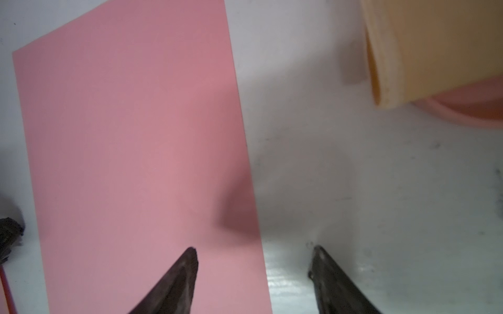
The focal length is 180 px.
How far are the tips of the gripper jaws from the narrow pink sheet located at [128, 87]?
about 13.4 centimetres
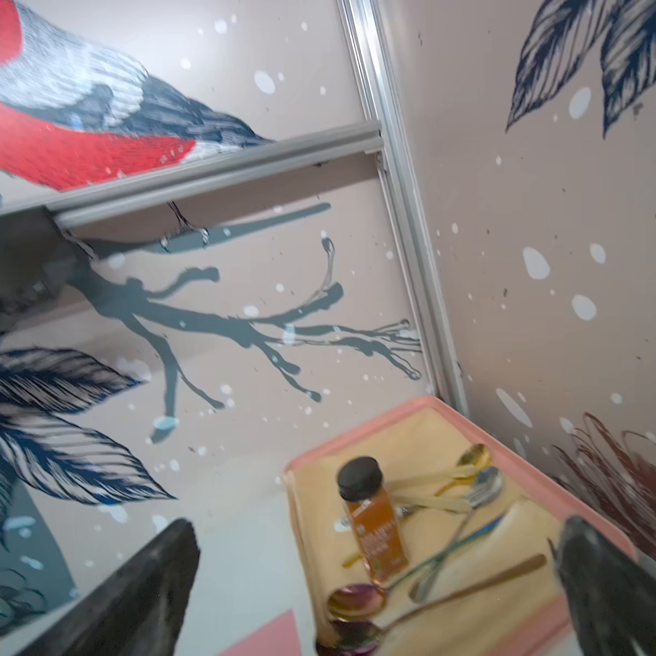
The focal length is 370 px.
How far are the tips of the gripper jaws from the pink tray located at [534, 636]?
about 27.8 centimetres
